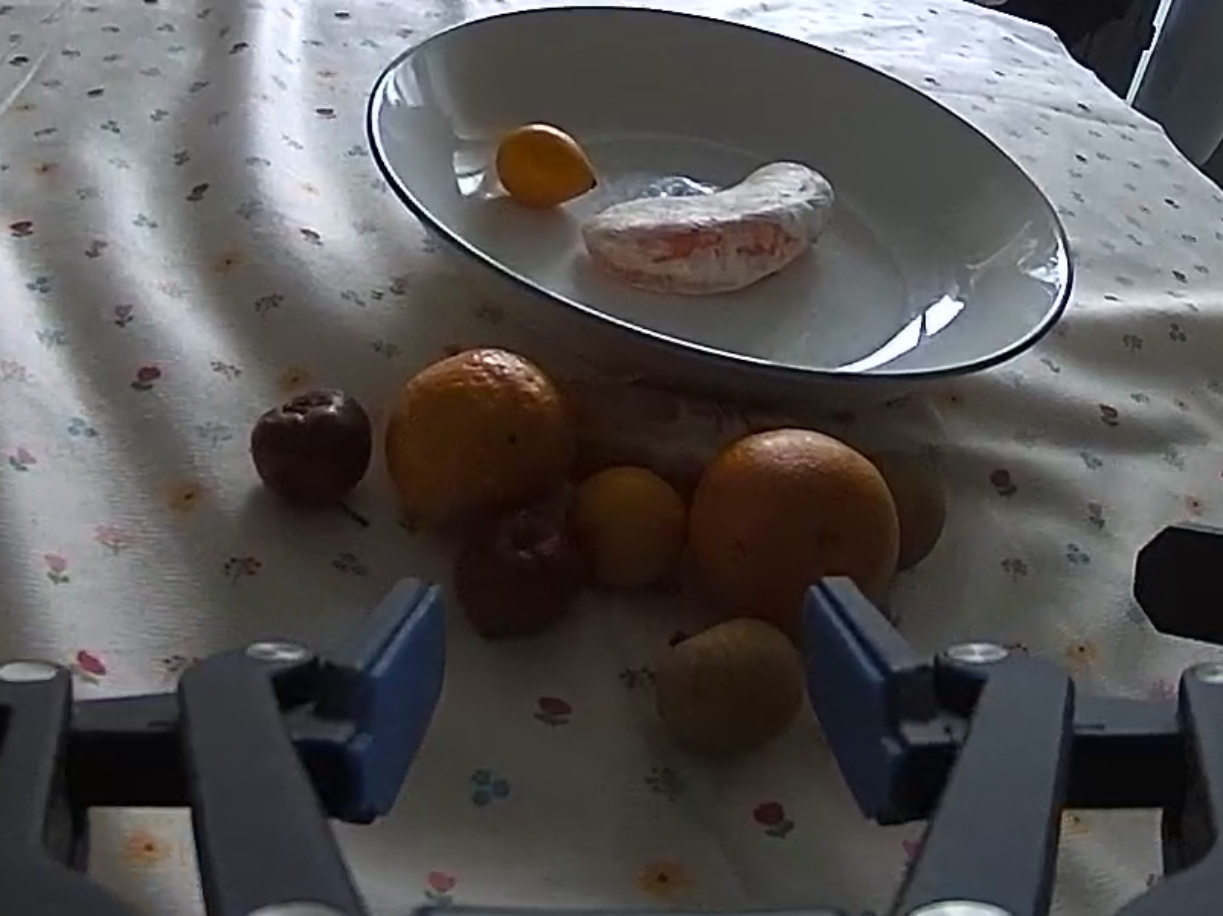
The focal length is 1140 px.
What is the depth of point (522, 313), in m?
0.279
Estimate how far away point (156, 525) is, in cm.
22.1
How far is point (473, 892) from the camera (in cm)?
17.3
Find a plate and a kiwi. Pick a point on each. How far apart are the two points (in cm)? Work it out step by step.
Plate: at (1008, 229), depth ≈ 33.9 cm
Kiwi: at (732, 683), depth ≈ 20.0 cm
Gap across the image ≈ 13.8 cm
Depth gap = 33.9 - 20.0 = 13.9 cm
Straight-line distance = sqrt(gap across the image^2 + depth gap^2) = sqrt(13.8^2 + 13.9^2) = 19.6 cm
